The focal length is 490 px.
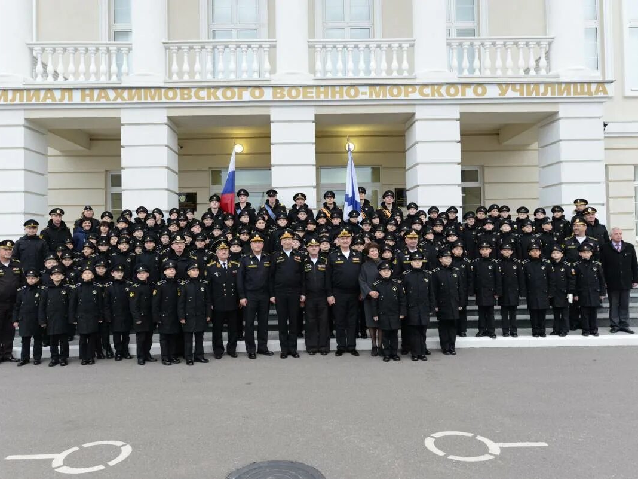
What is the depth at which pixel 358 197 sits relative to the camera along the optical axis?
1204 cm

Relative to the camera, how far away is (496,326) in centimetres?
982

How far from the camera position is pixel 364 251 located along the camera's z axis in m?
8.53

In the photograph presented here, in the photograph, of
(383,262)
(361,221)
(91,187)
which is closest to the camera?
(383,262)

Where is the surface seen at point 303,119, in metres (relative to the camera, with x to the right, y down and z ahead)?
(-0.38, -3.00, 12.25)

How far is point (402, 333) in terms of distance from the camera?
819 centimetres

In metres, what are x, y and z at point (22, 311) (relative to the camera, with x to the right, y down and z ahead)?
(-4.83, 1.18, 7.84)

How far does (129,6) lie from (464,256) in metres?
13.4

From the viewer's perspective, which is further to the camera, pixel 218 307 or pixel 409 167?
pixel 409 167

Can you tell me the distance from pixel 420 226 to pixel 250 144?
7.45m

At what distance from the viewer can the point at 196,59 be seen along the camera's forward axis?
40.7ft

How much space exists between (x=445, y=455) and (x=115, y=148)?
14.2m

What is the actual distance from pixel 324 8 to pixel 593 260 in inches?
439

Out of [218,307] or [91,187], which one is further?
[91,187]

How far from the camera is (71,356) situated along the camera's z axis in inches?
331

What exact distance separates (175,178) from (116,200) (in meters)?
4.10

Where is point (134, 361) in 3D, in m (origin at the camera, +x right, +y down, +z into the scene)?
(-3.03, 2.00, 7.95)

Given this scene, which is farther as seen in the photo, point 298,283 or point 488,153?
point 488,153

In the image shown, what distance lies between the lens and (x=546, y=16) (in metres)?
13.7

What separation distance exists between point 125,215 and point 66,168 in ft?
21.1

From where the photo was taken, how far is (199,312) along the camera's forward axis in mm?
7865

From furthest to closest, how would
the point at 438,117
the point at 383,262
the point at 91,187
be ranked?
the point at 91,187 > the point at 438,117 > the point at 383,262

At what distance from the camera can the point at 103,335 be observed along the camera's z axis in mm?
8224
